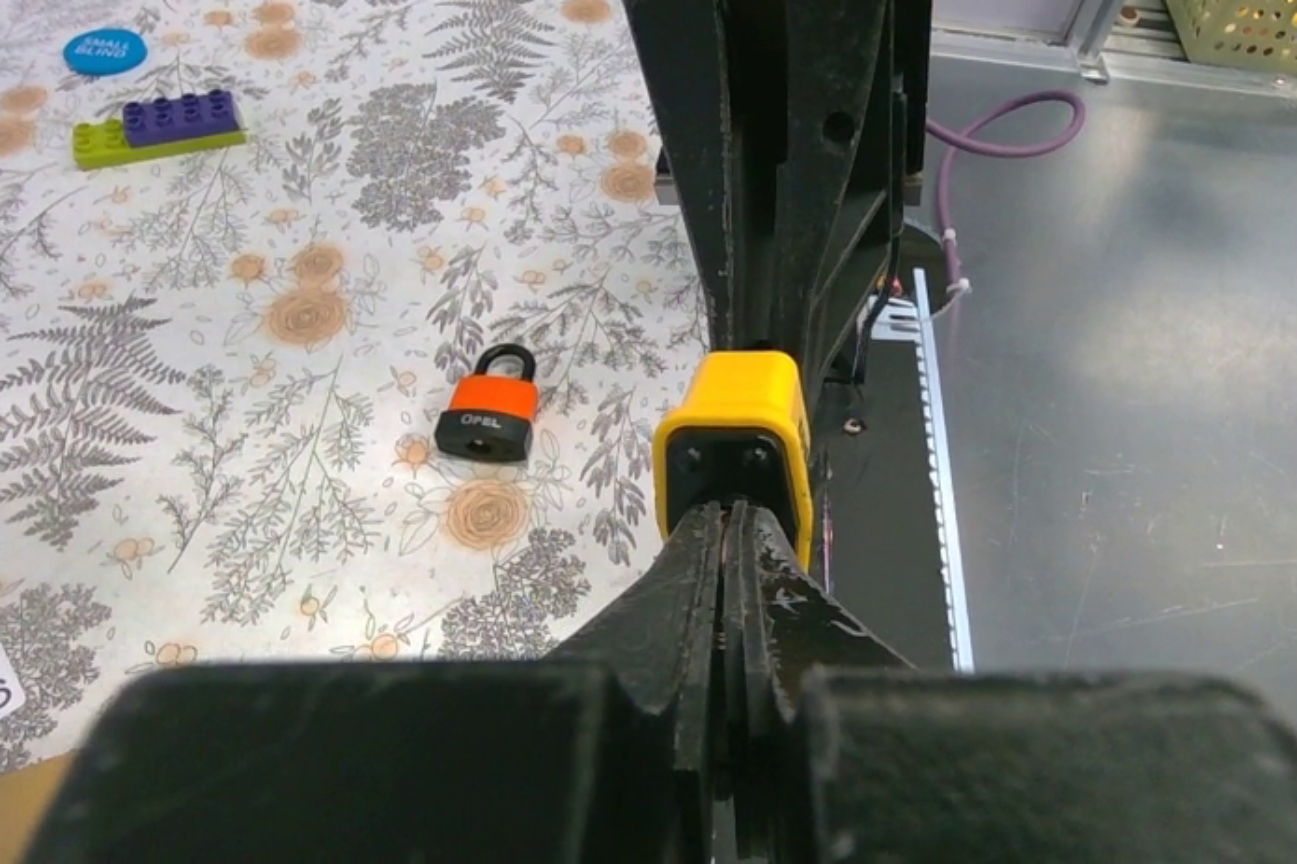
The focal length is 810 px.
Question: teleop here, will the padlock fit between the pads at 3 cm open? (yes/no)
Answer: No.

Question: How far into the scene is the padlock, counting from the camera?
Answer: Approx. 40.3 cm.

